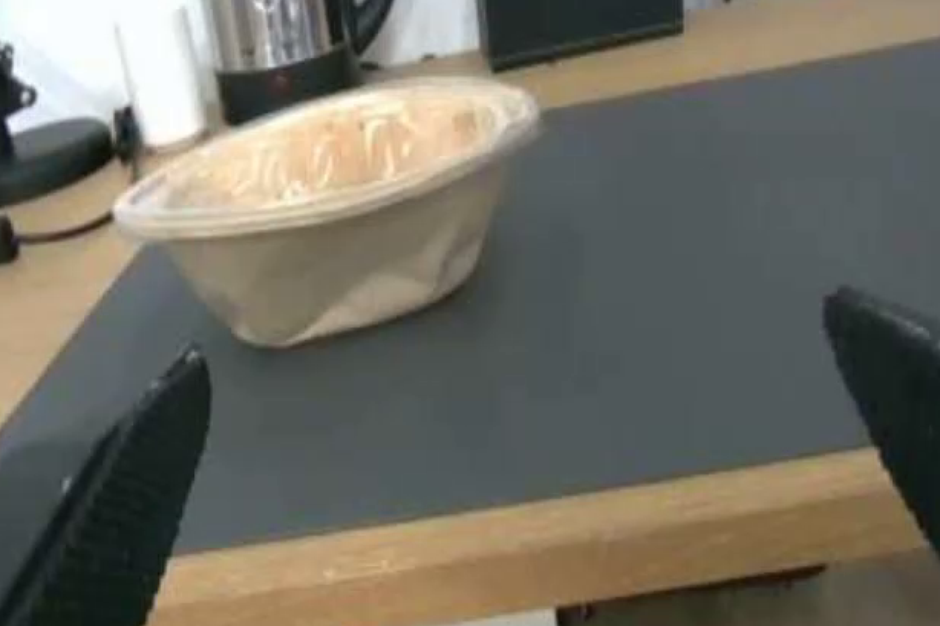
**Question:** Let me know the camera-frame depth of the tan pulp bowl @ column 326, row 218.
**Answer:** 30.1 cm

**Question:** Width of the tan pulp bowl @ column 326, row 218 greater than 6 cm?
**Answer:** Yes

